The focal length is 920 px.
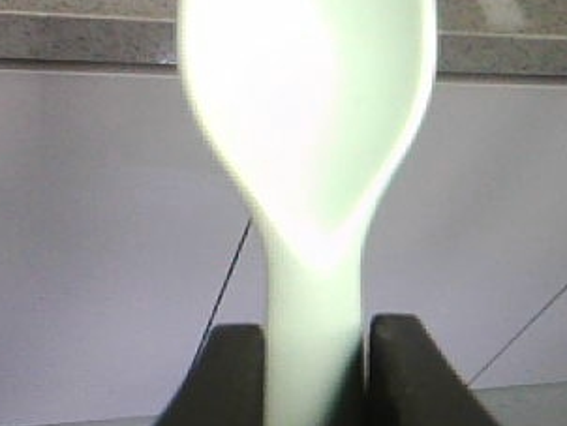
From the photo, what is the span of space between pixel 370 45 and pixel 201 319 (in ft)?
2.71

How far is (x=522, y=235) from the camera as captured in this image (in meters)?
0.90

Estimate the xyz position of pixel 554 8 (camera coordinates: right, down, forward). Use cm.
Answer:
(19.4, -14.6, 65.3)

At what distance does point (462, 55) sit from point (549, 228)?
0.32 metres

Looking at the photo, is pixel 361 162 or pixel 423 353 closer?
pixel 423 353

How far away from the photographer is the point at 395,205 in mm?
802

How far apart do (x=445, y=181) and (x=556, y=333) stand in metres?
0.45

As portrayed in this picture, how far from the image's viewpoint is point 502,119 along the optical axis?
71.7cm

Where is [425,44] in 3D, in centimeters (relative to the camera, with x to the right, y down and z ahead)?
(2.1, -2.5, 13.7)

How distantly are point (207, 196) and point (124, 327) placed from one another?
0.24 m

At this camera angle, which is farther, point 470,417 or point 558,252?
point 558,252

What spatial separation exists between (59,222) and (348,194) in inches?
25.44

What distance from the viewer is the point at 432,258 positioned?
91.1cm

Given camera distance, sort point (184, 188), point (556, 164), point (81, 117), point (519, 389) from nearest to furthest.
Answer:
1. point (81, 117)
2. point (184, 188)
3. point (556, 164)
4. point (519, 389)

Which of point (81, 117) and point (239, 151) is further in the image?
point (81, 117)

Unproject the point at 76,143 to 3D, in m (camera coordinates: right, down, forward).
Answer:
(-0.144, -0.049, 0.657)

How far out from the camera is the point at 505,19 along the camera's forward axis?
2.077 feet

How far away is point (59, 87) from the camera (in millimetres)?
603

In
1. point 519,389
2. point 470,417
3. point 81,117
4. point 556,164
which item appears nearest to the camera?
point 470,417

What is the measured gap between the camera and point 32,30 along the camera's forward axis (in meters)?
0.55

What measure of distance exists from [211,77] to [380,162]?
0.03m

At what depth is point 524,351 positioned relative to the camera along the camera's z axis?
1191mm

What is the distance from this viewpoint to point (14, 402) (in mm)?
1044
